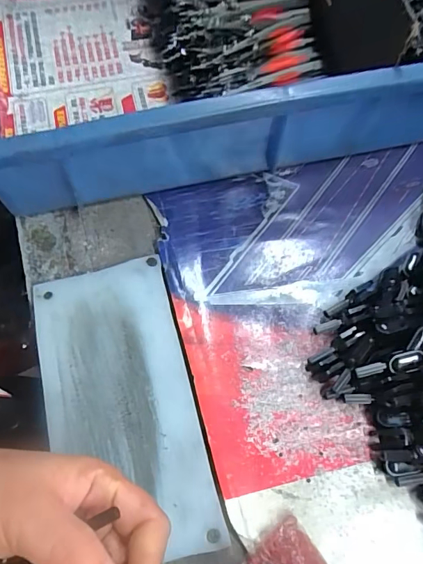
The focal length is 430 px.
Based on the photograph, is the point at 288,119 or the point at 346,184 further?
the point at 346,184

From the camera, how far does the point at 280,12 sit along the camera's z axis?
0.38 meters

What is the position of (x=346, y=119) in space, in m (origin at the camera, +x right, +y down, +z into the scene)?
(0.095, -0.110, 0.335)

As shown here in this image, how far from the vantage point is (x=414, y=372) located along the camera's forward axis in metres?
0.27

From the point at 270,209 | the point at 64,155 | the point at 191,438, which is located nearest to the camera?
the point at 191,438

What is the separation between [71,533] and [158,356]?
0.14 meters

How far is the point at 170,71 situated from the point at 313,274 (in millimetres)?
216

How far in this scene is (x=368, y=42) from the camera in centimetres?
36.2

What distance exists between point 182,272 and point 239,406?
107 millimetres

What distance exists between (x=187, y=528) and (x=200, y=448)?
4.7 centimetres

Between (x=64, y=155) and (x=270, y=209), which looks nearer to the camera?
(x=64, y=155)

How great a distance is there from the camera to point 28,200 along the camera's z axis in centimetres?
32.7

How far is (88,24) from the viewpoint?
458mm

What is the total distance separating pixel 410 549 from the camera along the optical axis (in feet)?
0.78

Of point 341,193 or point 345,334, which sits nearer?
point 345,334

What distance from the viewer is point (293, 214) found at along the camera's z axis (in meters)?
0.36

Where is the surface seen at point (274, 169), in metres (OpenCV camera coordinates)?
(0.050, -0.084, 0.370)

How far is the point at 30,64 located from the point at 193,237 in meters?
0.23

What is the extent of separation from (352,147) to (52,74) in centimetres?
26.9

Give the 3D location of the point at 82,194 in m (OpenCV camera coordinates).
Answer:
(-0.095, -0.059, 0.332)

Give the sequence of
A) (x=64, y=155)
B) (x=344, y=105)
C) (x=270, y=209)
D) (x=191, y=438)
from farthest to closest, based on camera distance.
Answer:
(x=270, y=209)
(x=344, y=105)
(x=64, y=155)
(x=191, y=438)

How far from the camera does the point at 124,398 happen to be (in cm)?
27.0

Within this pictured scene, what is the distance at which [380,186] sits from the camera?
1.216 feet
